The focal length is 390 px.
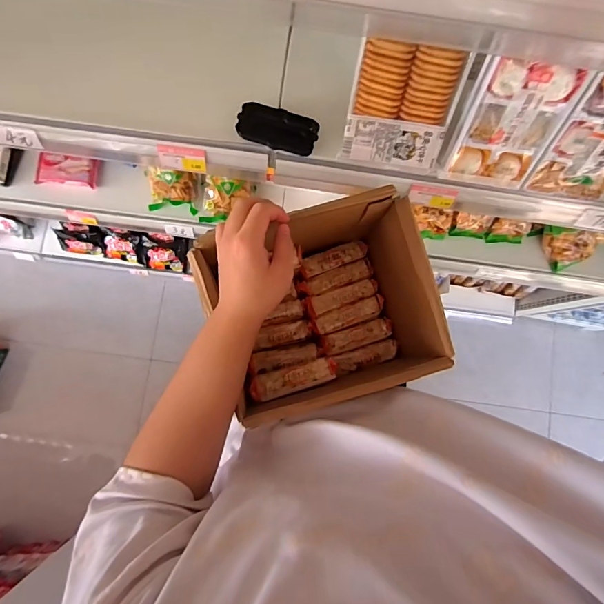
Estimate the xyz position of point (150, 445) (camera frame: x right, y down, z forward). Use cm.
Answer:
(-15.8, 15.0, 40.2)

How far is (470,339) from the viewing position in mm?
1398

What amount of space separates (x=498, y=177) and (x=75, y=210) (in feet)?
3.008

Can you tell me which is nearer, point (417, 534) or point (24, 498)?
point (417, 534)

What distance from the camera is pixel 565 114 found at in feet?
1.521

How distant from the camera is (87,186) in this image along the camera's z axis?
0.924 m

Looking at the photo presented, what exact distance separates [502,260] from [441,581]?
0.931 m

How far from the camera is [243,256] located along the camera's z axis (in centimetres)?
39.4

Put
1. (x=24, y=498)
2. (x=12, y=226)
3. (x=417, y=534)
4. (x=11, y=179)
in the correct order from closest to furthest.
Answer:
(x=417, y=534)
(x=11, y=179)
(x=12, y=226)
(x=24, y=498)

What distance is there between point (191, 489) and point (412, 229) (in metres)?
0.404

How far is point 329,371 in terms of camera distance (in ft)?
1.783

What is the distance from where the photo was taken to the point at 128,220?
967mm

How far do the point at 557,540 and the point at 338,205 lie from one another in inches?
16.32

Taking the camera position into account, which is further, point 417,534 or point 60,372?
point 60,372

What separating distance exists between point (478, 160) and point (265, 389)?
0.425m

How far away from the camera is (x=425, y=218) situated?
2.998ft

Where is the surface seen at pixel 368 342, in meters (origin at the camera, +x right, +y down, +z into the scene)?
(0.108, 0.065, 0.624)

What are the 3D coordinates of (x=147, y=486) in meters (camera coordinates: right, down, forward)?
(-0.153, 0.184, 0.384)

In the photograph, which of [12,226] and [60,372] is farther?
[60,372]

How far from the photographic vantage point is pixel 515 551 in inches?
9.34

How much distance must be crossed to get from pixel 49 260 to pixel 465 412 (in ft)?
5.131

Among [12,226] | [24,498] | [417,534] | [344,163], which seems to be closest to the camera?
[417,534]

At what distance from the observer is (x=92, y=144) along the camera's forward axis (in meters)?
0.567
